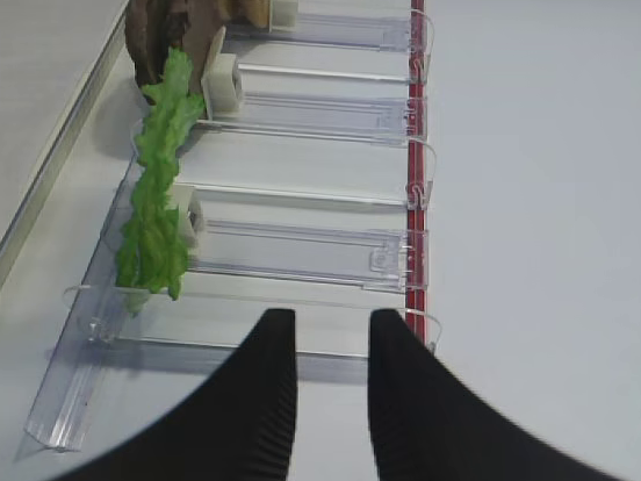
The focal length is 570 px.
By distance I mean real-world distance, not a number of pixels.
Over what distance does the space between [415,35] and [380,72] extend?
5.5 cm

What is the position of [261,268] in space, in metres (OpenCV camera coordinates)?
(-0.034, 0.016, 0.327)

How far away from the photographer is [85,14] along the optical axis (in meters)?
0.456

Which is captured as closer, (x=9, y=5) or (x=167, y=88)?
(x=167, y=88)

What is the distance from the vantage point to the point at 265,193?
35.9 cm

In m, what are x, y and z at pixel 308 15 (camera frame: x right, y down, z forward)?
(-0.010, -0.185, 0.463)

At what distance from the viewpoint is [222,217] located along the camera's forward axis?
34.8cm

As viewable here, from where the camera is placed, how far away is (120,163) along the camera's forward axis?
1.223 feet

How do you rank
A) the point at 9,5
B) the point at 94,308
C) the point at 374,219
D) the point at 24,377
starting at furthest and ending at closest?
the point at 9,5, the point at 374,219, the point at 94,308, the point at 24,377

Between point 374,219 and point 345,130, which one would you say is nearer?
point 374,219

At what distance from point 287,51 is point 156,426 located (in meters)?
0.401

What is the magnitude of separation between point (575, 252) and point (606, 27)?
0.234 metres

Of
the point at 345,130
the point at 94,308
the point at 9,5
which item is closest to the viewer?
the point at 94,308

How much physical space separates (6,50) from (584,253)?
430mm

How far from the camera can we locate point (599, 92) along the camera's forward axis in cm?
41.2

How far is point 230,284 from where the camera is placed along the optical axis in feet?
1.057

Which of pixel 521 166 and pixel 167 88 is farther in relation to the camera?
pixel 521 166

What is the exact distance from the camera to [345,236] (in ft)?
1.115

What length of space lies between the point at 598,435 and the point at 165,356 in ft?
0.714

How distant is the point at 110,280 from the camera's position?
32.4cm

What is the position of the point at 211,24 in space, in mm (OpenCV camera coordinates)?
(-68, -135, 355)

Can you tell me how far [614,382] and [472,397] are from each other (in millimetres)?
248

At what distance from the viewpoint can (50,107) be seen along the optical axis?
0.396 meters
